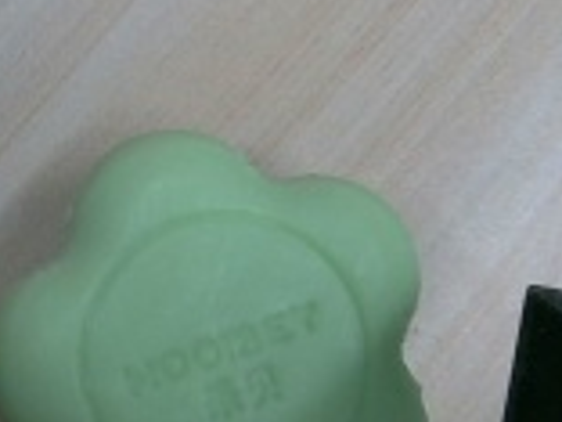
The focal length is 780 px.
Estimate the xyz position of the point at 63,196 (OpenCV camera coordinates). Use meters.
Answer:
(-0.039, -0.003, 0.135)

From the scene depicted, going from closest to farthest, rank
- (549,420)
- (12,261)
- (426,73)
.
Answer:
1. (549,420)
2. (12,261)
3. (426,73)

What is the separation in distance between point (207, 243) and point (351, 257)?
0.066 ft

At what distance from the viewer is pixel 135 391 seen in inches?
3.91

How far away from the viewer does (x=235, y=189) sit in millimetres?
109

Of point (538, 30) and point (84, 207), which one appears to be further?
point (538, 30)

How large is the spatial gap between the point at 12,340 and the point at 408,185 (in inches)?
3.17

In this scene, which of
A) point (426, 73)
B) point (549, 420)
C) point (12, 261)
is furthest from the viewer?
point (426, 73)

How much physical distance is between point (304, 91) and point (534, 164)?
4.5cm

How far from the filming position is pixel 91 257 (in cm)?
10.3

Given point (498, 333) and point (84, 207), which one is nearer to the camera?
point (84, 207)

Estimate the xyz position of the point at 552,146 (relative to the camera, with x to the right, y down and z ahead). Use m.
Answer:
(0.050, -0.012, 0.158)

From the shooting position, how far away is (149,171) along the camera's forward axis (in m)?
0.11

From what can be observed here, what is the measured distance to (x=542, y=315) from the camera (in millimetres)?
96

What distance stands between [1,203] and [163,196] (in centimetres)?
4.2

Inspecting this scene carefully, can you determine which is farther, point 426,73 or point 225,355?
point 426,73

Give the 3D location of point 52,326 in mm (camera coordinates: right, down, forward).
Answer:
(-30, 15, 99)

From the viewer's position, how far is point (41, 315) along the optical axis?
10.0cm

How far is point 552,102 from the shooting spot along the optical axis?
0.16m

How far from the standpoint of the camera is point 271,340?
10.4 cm

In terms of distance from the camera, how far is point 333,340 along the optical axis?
0.11 metres

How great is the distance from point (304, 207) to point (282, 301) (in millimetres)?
14

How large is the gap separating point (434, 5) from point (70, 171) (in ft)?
0.24
